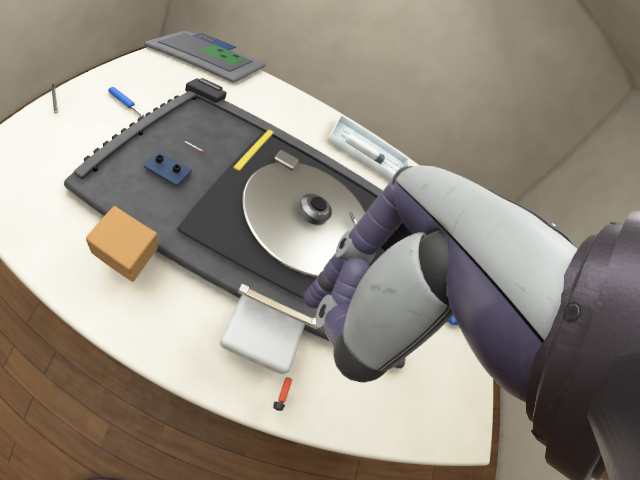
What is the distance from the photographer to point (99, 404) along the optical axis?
0.713 meters

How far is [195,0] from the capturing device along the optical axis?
186.4 cm

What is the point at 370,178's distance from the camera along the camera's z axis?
3.145 ft

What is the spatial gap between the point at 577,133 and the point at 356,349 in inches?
129.60

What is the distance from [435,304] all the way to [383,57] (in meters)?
2.585

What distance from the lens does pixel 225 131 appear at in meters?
0.706

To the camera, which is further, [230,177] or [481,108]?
[481,108]

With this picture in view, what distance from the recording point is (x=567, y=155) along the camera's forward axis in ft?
6.617

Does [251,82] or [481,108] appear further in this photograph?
[481,108]

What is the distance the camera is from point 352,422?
1.528 feet

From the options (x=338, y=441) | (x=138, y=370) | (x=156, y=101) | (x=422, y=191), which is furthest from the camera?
(x=156, y=101)

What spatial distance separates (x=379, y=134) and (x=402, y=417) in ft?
8.387

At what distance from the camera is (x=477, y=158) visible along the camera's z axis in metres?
2.444

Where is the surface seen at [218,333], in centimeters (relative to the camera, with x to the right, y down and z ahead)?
(-18.0, 16.6, 45.5)

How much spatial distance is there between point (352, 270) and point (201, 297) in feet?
1.379

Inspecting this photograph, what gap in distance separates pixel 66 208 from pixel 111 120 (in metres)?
0.315

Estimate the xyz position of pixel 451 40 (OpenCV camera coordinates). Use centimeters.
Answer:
(110.1, -167.0, 174.3)

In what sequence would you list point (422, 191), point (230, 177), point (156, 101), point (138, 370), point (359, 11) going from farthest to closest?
point (359, 11), point (156, 101), point (230, 177), point (138, 370), point (422, 191)

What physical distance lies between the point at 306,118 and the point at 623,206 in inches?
97.84

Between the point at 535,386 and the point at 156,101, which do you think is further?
the point at 156,101

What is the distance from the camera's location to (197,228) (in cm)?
50.2

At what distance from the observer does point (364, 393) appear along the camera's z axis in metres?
0.513

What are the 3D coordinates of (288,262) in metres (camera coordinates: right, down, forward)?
(-0.062, 0.044, 0.545)
